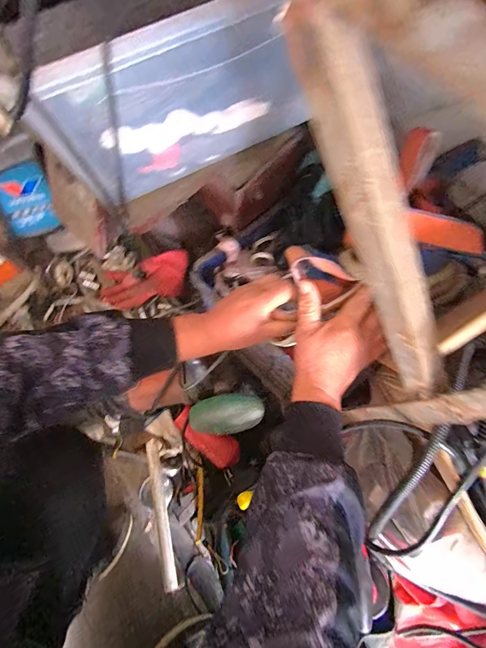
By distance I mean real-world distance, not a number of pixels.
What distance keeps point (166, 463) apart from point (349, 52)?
2.574 feet

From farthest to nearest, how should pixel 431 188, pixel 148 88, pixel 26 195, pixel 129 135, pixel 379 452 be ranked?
pixel 26 195, pixel 431 188, pixel 379 452, pixel 129 135, pixel 148 88

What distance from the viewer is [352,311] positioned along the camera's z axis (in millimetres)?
414

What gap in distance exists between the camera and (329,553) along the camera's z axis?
291 millimetres

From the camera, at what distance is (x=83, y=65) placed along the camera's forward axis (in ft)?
0.873

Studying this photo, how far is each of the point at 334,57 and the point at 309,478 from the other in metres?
0.331

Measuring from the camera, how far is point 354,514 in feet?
1.094

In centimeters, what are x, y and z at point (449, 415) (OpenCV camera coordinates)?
(18.1, 8.1, 29.1)

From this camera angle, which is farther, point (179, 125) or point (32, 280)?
point (32, 280)

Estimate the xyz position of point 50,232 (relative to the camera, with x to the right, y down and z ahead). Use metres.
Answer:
(-0.505, -0.239, 0.867)

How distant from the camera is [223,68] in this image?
0.338m

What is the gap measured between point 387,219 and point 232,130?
31.0 centimetres

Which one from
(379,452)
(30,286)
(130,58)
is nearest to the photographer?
(130,58)

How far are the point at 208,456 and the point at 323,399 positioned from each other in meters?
0.409

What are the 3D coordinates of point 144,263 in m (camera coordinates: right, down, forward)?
(-0.245, -0.150, 0.820)

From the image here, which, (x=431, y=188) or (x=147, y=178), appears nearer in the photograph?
(x=147, y=178)

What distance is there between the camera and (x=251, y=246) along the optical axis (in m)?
0.686

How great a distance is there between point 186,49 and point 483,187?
0.504 m

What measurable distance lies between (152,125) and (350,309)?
315mm

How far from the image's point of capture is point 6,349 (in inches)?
12.84

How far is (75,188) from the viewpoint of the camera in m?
0.613

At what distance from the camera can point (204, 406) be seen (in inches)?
23.95

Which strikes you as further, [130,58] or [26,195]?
[26,195]
